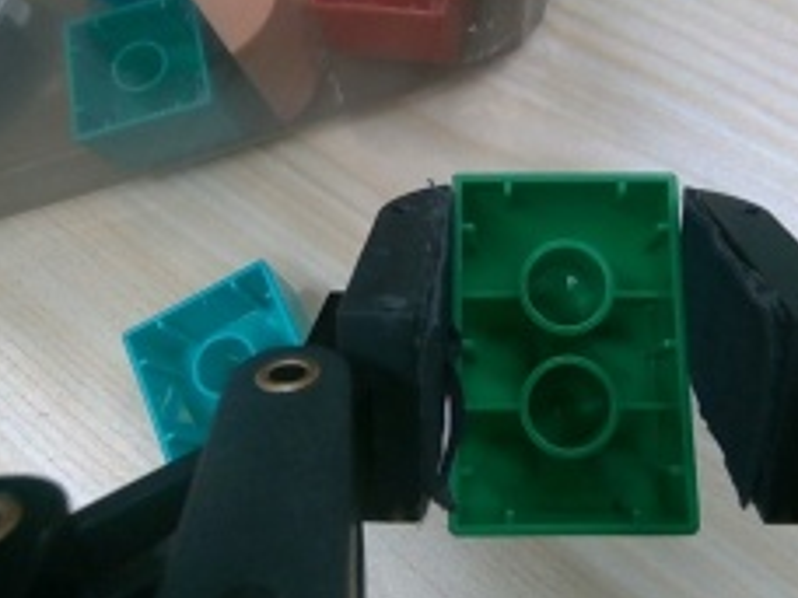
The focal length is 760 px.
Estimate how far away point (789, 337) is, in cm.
7.2
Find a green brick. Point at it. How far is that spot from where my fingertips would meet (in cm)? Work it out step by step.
Where the fingertips would meet: at (562, 243), depth ≈ 11.2 cm
Green brick: at (572, 466), depth ≈ 9.1 cm
Forward = object depth - fingertip depth = 9.1 - 11.2 = -2.1 cm
Right of the fingertips ≈ -0.1 cm
Down from the fingertips ≈ 2.5 cm
Distance = sqrt(forward^2 + right^2 + down^2) = sqrt((-2.1)^2 + (-0.1)^2 + 2.5^2) = 3.3 cm
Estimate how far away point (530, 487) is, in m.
0.09
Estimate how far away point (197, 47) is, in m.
0.17
